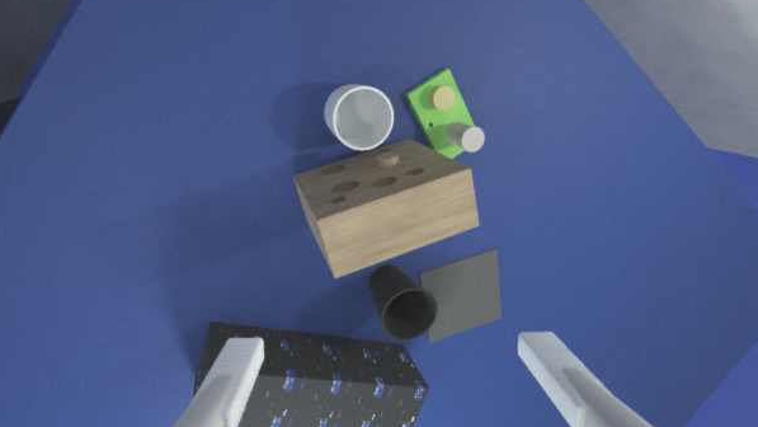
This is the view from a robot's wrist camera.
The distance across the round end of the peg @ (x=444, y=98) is 2.5 cm.
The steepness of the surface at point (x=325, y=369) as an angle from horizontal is 90 degrees.
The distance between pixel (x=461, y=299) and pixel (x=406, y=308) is 9.8 cm.
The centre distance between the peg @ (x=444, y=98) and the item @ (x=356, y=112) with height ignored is 9.7 cm.
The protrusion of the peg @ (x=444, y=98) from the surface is 1.3 cm.
